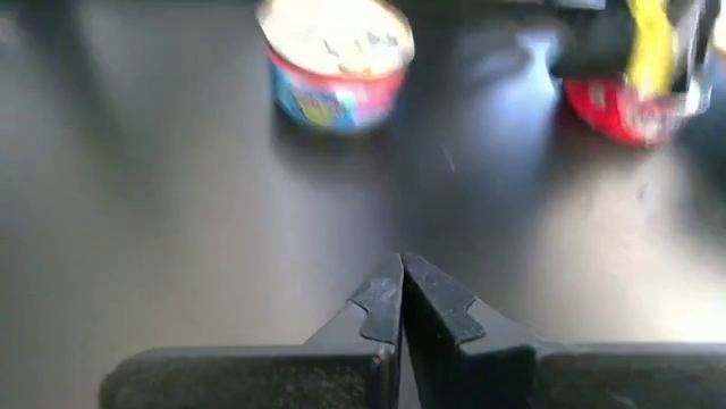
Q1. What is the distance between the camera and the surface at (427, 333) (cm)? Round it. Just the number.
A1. 8

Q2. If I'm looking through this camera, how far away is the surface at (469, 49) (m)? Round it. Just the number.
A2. 0.30

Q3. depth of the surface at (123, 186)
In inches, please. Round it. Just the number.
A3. 7

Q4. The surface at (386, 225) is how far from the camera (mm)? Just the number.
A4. 173

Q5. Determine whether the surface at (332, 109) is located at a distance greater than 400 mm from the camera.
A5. no

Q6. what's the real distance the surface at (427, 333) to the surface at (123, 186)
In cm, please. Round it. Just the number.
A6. 16

